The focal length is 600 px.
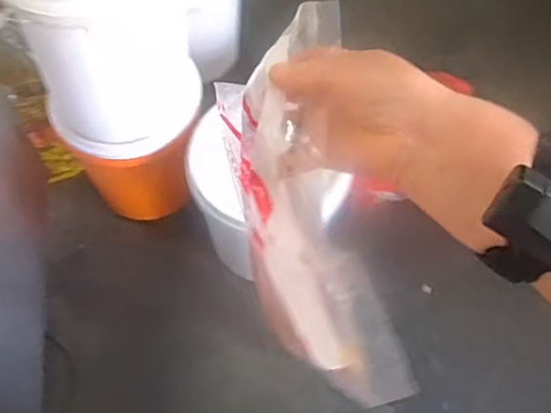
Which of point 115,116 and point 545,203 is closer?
point 545,203

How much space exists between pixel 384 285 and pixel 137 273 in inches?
22.67

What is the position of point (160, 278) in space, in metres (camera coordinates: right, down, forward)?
(-0.281, 0.167, 1.449)

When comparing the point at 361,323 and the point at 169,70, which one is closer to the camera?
the point at 361,323

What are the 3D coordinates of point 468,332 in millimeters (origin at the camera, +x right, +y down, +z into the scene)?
(386, 250, 1296)

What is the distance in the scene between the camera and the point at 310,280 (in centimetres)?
39.4

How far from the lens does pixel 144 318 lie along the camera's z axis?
1.39 metres

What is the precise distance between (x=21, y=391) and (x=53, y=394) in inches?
9.22

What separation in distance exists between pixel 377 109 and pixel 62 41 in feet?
2.28

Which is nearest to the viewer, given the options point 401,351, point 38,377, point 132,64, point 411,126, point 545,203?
point 545,203

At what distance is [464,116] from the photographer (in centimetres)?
31.0

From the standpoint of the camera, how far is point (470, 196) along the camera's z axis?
32.3cm

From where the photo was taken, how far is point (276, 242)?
1.297ft

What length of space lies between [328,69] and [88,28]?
0.62 metres

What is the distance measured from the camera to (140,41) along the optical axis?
972 millimetres

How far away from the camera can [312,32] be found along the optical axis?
1.207 ft

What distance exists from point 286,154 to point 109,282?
1.14m

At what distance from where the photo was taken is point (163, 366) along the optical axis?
1.35 metres

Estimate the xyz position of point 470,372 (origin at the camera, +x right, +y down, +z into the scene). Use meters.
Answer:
(0.388, 0.326, 1.293)

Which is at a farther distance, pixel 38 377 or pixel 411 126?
pixel 38 377

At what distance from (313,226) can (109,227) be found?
116.8cm

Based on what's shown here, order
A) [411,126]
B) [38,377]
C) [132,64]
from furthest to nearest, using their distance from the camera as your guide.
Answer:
[38,377] → [132,64] → [411,126]

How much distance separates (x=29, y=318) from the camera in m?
1.11
